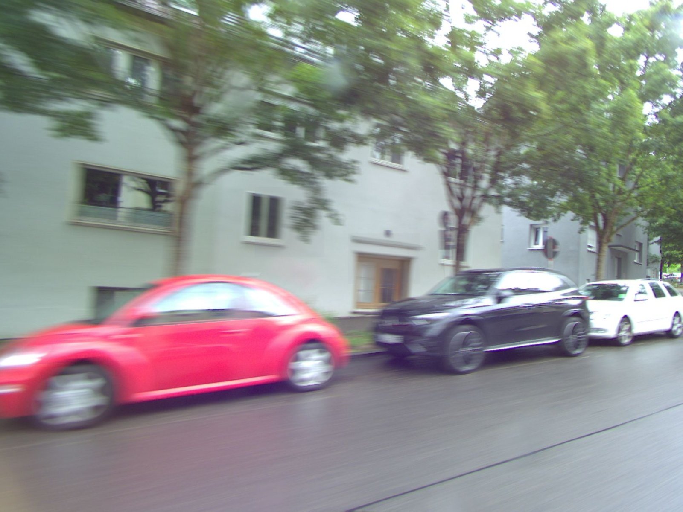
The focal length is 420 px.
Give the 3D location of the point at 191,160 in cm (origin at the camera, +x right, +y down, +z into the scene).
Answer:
(-247, -152, 711)

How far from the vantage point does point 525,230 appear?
21.1m

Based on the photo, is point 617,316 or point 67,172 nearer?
point 617,316

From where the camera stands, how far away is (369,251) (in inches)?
548

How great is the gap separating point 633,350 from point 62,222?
13.1 metres

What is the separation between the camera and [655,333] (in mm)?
10365

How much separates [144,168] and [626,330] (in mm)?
11800

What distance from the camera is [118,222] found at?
10.2 metres

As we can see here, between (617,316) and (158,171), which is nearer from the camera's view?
(617,316)

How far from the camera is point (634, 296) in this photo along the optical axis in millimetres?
9387

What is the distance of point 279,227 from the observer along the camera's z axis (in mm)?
16738

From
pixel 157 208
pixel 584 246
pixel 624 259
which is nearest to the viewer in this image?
pixel 157 208

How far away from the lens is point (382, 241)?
546 inches

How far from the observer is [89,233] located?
9.93m

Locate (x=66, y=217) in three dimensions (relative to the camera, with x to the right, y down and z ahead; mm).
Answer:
(-6107, -824, 9728)

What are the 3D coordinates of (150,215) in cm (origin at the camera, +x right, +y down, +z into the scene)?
(-470, -96, 1070)

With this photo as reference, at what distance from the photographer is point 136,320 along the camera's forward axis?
4.59 meters

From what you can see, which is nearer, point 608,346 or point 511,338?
point 511,338

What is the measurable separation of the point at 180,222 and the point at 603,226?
13.3 m

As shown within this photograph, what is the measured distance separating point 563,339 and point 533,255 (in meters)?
14.2

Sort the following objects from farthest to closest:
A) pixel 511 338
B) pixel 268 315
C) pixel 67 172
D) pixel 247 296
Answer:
1. pixel 67 172
2. pixel 511 338
3. pixel 247 296
4. pixel 268 315

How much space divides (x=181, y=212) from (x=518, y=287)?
20.3ft

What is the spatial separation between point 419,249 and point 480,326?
25.9ft
